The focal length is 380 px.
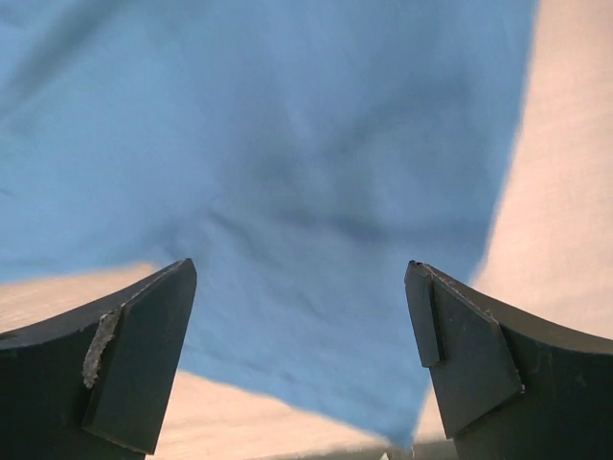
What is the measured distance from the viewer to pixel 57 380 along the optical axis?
7.0cm

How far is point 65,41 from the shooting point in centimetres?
23.5

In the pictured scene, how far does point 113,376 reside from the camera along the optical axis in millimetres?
89

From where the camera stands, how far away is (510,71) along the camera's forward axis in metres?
0.202

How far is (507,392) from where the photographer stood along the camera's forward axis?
8.0 cm

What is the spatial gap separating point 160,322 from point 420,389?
184 mm

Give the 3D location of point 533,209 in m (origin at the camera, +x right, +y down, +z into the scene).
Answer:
(0.127, -0.011, 0.210)

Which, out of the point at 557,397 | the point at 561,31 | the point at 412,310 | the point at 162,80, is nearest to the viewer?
the point at 557,397

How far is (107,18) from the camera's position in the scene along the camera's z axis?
22.8cm

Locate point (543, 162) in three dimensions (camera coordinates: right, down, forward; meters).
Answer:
(0.131, -0.037, 0.206)

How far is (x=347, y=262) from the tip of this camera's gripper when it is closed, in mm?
87

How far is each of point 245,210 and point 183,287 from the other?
106 mm

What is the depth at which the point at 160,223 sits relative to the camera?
0.248 m

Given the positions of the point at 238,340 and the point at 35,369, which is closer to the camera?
the point at 35,369

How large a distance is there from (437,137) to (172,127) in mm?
162

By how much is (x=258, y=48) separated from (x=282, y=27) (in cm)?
1.8

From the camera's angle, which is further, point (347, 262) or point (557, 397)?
point (347, 262)

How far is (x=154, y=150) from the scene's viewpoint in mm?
241

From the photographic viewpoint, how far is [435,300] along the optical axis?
0.410ft

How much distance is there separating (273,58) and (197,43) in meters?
0.049

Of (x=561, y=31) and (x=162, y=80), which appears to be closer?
(x=561, y=31)

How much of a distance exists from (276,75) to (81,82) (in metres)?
0.129

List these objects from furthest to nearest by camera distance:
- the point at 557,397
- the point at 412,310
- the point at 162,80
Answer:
the point at 162,80
the point at 412,310
the point at 557,397

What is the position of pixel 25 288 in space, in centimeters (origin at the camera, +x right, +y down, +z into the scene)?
(-20.8, 4.4, 27.4)

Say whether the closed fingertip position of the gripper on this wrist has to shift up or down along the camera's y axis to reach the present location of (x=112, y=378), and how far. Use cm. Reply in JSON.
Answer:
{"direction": "down", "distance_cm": 1.8}

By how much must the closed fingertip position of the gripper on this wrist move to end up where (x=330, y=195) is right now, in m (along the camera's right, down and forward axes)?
(0.017, -0.038, 0.079)

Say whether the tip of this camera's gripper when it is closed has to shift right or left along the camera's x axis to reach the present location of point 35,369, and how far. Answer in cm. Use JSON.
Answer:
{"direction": "left", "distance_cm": 4.4}
